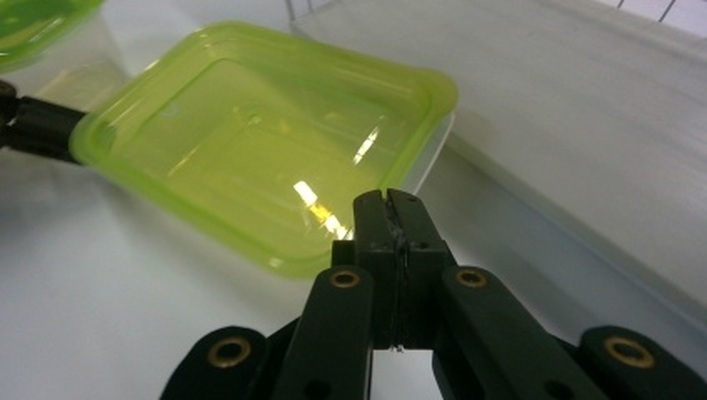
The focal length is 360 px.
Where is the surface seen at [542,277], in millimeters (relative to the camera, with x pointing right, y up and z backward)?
(83, -34, -157)

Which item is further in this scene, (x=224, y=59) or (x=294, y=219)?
(x=224, y=59)

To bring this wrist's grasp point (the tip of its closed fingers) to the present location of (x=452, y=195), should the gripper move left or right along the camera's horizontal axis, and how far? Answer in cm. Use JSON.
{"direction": "right", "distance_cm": 4.2}

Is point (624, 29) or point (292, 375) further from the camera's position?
point (624, 29)

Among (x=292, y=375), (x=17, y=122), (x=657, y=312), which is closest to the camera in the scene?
(x=292, y=375)

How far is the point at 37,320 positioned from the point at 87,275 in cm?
2.7

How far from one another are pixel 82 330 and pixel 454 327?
178 mm

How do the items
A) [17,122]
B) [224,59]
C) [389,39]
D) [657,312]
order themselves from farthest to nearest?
[389,39]
[224,59]
[17,122]
[657,312]

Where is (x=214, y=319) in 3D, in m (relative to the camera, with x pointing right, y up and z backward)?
(-0.062, -0.054, -0.163)

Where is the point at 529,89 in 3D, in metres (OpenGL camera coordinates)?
(0.097, 0.061, -0.198)

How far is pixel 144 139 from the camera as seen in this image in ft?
0.61

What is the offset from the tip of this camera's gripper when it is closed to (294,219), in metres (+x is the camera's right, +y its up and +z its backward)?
(-0.038, -0.003, -0.066)

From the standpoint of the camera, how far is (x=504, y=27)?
0.753 feet

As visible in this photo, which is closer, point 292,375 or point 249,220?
point 292,375

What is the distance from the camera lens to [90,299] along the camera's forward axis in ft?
0.57

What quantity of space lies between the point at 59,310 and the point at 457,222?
0.20m

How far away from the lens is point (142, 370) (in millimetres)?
154

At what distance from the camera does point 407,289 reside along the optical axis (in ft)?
0.25

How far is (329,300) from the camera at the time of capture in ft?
0.21

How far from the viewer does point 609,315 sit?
146 millimetres

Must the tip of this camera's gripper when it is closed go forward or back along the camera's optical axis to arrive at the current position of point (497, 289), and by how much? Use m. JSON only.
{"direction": "back", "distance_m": 0.043}

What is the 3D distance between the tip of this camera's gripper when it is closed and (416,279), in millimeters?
37

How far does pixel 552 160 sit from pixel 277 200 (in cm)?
13.4

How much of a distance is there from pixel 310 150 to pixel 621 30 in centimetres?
20.0

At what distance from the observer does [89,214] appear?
20.1 cm

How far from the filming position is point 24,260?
18.9 centimetres

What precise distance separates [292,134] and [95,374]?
0.464 ft
